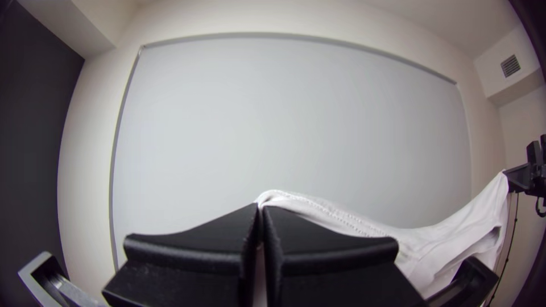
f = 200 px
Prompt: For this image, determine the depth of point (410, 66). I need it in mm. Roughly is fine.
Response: Approx. 678 mm

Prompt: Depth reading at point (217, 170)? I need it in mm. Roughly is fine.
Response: Approx. 655 mm

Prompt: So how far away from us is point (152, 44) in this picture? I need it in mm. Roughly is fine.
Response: Approx. 742 mm

